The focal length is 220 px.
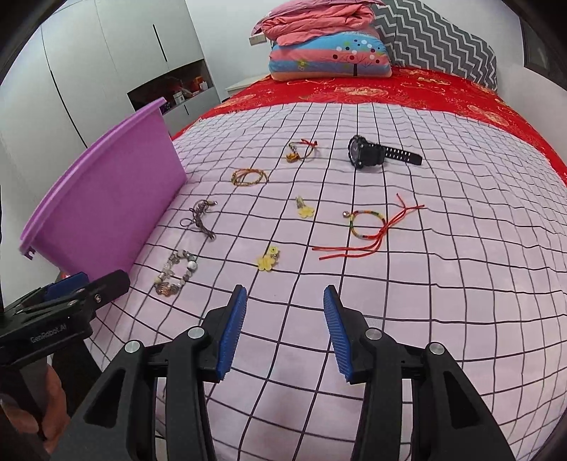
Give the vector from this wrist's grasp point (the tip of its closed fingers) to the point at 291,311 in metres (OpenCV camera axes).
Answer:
(0.005, 0.033, 0.079)

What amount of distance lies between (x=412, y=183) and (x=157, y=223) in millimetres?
437

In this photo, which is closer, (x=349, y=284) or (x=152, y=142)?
(x=349, y=284)

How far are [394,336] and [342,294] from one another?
68 mm

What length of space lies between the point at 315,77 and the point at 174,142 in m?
0.789

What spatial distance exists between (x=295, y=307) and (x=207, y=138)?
1.829 ft

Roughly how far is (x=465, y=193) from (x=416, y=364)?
1.074 ft

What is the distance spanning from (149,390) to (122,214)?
0.306m

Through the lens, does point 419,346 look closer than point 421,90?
Yes

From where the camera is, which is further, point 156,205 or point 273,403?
point 156,205

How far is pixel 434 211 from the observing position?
245 mm

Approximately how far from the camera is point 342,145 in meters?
0.388

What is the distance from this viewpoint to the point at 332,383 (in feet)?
0.510

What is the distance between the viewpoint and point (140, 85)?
1.140m

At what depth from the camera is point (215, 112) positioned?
78.4 centimetres

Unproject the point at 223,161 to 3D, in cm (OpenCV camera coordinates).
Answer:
(-13.0, -17.0, 42.6)

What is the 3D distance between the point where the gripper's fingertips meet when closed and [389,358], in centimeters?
7.7

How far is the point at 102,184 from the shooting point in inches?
8.53

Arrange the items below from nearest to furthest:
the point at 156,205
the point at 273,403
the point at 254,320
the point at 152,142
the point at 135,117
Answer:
the point at 273,403 < the point at 254,320 < the point at 135,117 < the point at 152,142 < the point at 156,205

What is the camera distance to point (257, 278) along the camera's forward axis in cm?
24.1

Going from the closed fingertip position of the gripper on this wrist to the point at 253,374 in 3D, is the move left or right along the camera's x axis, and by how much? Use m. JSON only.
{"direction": "left", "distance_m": 0.030}

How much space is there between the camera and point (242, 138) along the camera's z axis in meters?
0.481

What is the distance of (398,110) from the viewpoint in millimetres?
476

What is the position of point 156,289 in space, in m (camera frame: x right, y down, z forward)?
(-0.173, 0.065, 0.253)

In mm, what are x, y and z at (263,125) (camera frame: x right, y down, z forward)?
(-57, -305, 514)

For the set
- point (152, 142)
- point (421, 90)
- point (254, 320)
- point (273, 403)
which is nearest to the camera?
point (273, 403)

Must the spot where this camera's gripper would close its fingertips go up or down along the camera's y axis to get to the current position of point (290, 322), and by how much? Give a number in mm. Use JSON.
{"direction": "down", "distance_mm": 42}
